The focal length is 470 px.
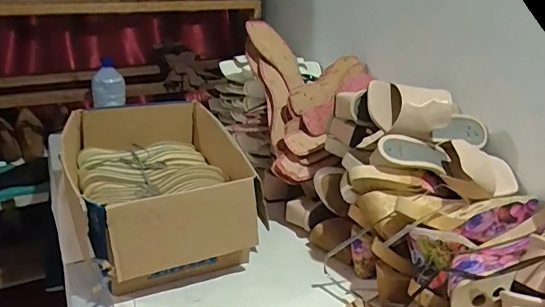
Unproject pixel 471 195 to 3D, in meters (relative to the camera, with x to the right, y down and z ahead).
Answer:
(0.307, 0.065, 0.727)

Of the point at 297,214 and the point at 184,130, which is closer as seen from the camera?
the point at 297,214

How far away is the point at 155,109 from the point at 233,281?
390mm

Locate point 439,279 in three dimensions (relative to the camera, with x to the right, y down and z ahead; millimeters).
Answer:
(225, 168, 634)

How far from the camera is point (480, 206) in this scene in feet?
2.363

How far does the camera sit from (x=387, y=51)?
1043mm

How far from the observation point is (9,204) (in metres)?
1.201

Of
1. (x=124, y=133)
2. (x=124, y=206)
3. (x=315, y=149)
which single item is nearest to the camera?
(x=124, y=206)

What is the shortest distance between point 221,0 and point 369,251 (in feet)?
2.582

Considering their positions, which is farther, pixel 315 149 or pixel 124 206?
pixel 315 149

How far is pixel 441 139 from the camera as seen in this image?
761 mm

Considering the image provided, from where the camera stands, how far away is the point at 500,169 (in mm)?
749

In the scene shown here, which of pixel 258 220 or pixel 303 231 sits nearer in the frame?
pixel 258 220

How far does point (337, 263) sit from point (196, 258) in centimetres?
24.5

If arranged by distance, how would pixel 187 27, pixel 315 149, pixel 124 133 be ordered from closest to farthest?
1. pixel 315 149
2. pixel 124 133
3. pixel 187 27

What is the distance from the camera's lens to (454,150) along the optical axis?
2.387ft

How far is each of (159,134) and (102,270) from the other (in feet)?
1.285

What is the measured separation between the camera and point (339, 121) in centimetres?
81.0

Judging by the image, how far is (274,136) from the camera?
3.147 ft

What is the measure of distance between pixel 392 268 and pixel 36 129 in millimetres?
1020

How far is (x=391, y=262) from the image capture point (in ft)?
2.409

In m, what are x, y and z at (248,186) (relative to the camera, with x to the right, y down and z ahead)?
(-0.039, 0.053, 0.755)

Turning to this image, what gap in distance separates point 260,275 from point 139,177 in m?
0.296
